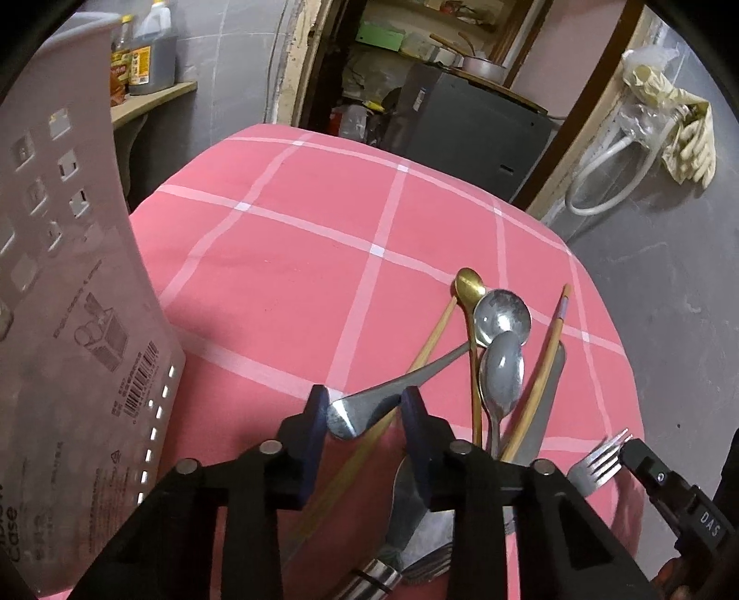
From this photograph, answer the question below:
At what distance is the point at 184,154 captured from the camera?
1.742ft

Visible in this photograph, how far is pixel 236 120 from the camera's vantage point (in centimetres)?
48.1

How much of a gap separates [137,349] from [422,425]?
9.9 centimetres

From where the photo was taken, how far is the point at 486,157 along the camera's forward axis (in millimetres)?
841

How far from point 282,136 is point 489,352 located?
0.892ft

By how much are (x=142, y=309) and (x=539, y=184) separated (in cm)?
87.3

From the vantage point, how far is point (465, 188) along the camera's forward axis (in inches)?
9.88

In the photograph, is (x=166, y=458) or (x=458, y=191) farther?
(x=458, y=191)

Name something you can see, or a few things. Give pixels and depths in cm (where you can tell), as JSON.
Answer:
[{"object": "pink checked tablecloth", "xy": [296, 259], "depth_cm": 16.6}, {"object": "tall white perforated utensil case", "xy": [79, 286]}, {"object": "round steel spoon", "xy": [365, 404], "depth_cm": 12.7}, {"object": "grey spoon", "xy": [501, 374], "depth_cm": 14.7}, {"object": "gold spoon", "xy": [469, 284], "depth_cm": 17.6}]

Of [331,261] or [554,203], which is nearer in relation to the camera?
[331,261]

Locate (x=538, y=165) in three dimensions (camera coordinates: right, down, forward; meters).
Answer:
(0.505, -0.455, 0.622)

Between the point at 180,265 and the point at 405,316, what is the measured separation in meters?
0.138

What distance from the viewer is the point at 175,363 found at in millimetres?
102

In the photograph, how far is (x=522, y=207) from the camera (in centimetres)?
70.0

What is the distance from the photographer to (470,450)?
0.075 metres

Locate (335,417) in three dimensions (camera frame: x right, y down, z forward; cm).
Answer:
(-1.3, 4.2, 12.0)

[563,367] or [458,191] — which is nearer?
[563,367]

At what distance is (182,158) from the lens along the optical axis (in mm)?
537
